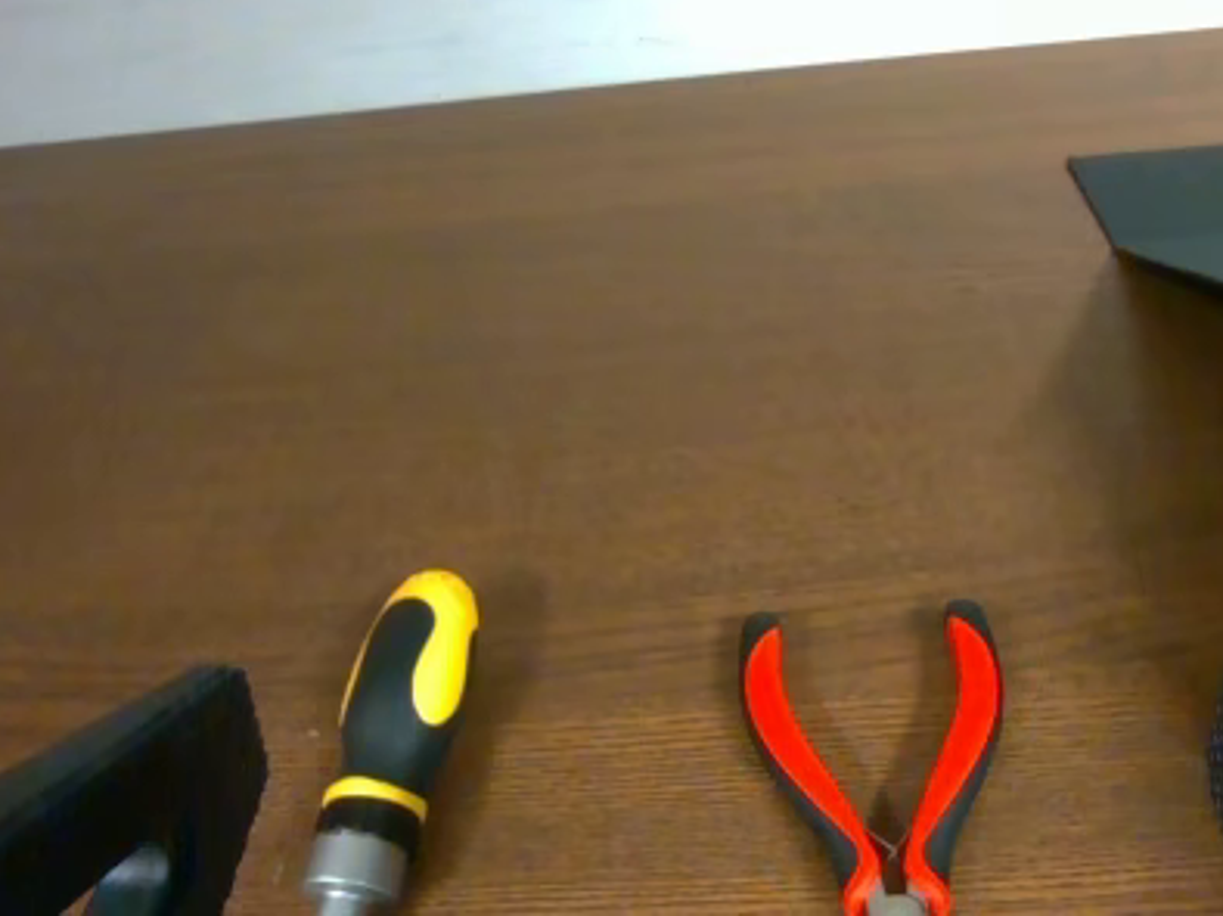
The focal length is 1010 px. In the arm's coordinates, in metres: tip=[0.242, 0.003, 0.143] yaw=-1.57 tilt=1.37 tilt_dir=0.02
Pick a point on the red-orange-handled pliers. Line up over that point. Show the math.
Red-orange-handled pliers: pixel (805, 777)
Where the gripper would land: below the image
Offset right in the image ≈ 0.003 m
Offset up in the image ≈ 0.074 m
Image right, in the arm's axes = (cos(yaw), sin(yaw)) = (cos(-1.57), sin(-1.57)) = (0.001, -1.000)
Image up, in the arm's axes = (-sin(yaw), cos(yaw)) = (1.000, 0.001)
Move = offset right * image right + offset up * image up = 0.003 * (0.001, -1.000) + 0.074 * (1.000, 0.001) = (0.074, -0.003) m
Goal = tip + move = (0.242, 0.003) + (0.074, -0.003) = (0.316, 0.000) m
Distance to move = sqrt(0.074^2 + (-0.003)^2) = 0.074 m
Lined up before moving (within 0.02 m)? 0.074 >= 0.02, so no
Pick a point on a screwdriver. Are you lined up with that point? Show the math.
Screwdriver: pixel (411, 669)
Where the gripper would land: below the image
Offset right in the image ≈ -0.094 m
Offset up in the image ≈ 0.098 m
Image right, in the arm's axes = (cos(yaw), sin(yaw)) = (cos(-1.57), sin(-1.57)) = (0.001, -1.000)
Image up, in the arm's axes = (-sin(yaw), cos(yaw)) = (1.000, 0.001)
Move = offset right * image right + offset up * image up = -0.094 * (0.001, -1.000) + 0.098 * (1.000, 0.001) = (0.098, 0.094) m
Goal = tip + move = (0.242, 0.003) + (0.098, 0.094) = (0.340, 0.097) m
Distance to move = sqrt(0.098^2 + 0.094^2) = 0.136 m
Lined up (within 0.02 m)? 0.136 >= 0.02, so no
